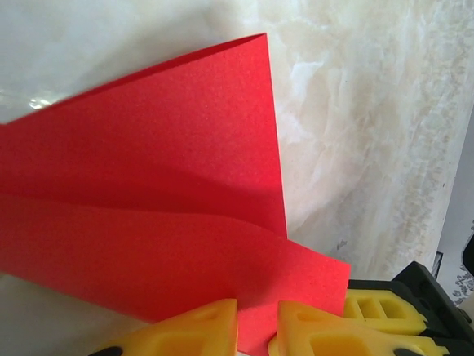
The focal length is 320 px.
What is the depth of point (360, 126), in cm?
16.5
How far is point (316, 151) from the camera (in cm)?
13.5
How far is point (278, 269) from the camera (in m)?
0.097
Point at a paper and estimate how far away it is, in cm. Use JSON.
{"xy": [164, 162], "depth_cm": 7.4}
